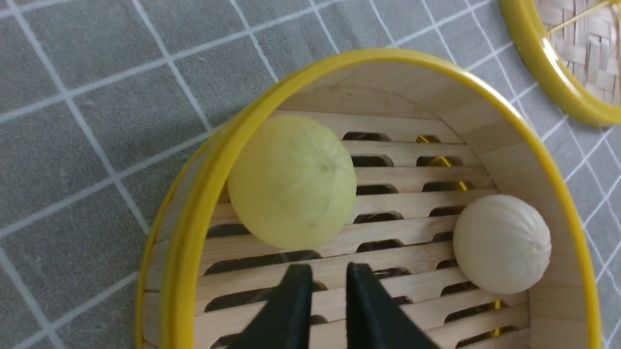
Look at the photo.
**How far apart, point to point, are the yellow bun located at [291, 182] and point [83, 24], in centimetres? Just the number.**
11.5

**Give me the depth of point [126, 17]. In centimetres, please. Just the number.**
19.4

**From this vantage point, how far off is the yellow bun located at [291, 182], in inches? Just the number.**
6.0

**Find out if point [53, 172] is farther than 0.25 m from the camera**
No

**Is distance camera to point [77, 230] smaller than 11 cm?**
No

